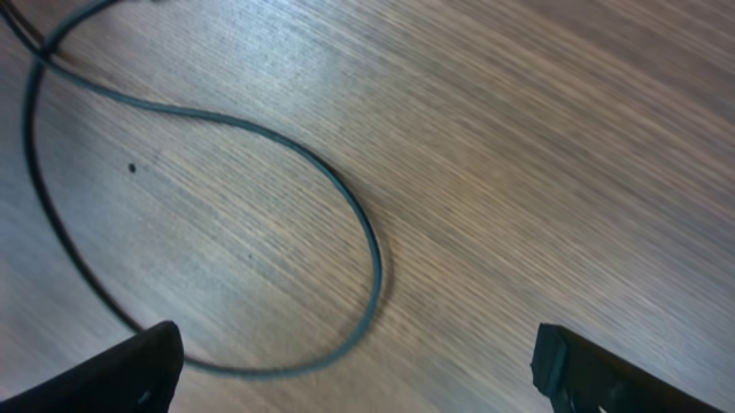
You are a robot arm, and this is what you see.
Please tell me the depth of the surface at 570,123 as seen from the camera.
About 15.1 centimeters

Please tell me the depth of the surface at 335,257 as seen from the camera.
About 18.6 centimeters

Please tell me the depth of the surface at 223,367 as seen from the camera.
About 21.5 centimeters

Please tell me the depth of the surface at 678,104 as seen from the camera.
About 14.1 centimeters

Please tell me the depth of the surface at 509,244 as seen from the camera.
About 16.4 centimeters

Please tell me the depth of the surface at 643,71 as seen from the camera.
About 14.2 centimeters

